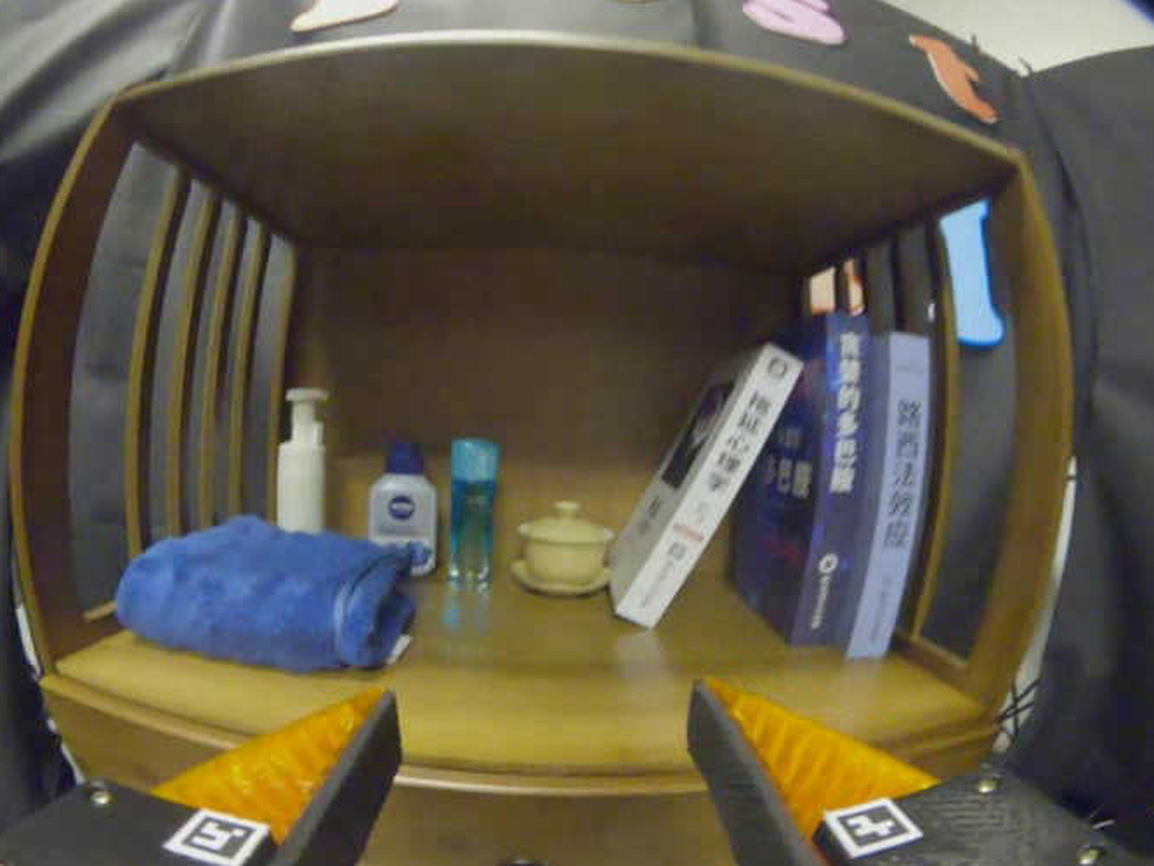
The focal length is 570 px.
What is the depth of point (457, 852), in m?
0.22
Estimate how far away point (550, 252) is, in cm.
54.4
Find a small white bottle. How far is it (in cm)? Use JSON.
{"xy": [403, 509], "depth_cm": 48.9}
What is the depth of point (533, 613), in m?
0.43
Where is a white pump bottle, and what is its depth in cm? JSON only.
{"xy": [302, 460], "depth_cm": 46.9}
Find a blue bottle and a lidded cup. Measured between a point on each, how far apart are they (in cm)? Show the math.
Blue bottle: pixel (472, 505), depth: about 48.0 cm
Lidded cup: pixel (566, 547), depth: about 45.8 cm
Gap in the image plane: about 8.7 cm
Depth gap = 48.0 - 45.8 = 2.2 cm
Total distance = sqrt(gap in the image plane^2 + depth gap^2) = sqrt(8.7^2 + 2.2^2) = 9.0 cm
